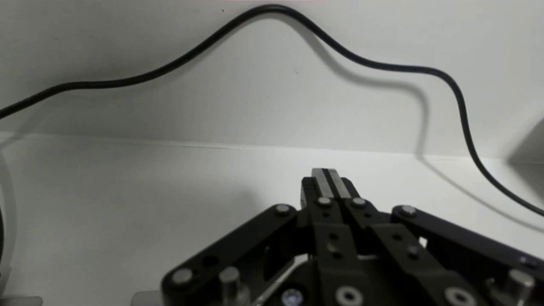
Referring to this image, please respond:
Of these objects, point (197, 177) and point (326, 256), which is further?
point (197, 177)

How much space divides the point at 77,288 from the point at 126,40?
0.201m

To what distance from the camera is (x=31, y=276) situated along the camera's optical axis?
217 mm

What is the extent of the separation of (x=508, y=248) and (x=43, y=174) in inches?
13.51

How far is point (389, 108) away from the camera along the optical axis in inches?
13.77

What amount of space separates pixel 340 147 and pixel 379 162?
0.060 m

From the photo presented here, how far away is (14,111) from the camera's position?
255 millimetres

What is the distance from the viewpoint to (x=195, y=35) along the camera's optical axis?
25.3cm

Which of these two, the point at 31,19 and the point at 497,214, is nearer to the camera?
the point at 31,19

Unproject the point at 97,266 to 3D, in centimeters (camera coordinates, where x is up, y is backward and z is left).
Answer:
(-9.1, -23.2, 13.5)

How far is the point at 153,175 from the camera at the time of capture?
0.302 meters

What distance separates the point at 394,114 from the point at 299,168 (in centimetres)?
13.4

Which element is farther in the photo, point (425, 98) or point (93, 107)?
point (425, 98)

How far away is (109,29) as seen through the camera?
0.785 feet

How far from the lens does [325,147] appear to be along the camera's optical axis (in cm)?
38.1

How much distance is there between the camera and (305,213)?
0.408ft

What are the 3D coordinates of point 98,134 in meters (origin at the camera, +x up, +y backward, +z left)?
(0.019, -0.313, 0.182)

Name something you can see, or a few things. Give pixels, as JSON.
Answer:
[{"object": "black cable", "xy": [274, 9]}]
